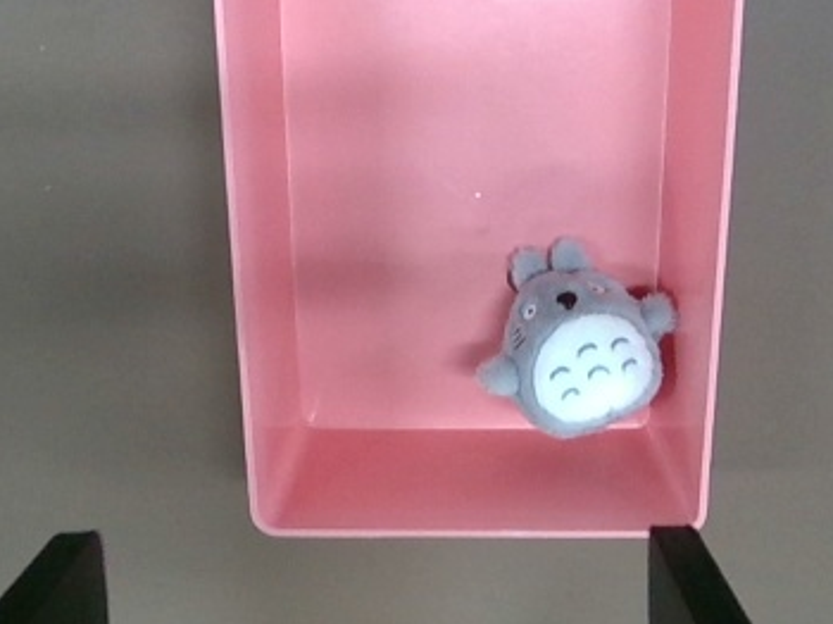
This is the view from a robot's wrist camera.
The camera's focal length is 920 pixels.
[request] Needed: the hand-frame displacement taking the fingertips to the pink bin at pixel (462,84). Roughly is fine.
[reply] 3 cm to the right, 9 cm up, 37 cm forward
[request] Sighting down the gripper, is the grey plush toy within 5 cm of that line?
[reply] no
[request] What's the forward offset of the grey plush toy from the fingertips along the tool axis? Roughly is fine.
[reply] approximately 32 cm
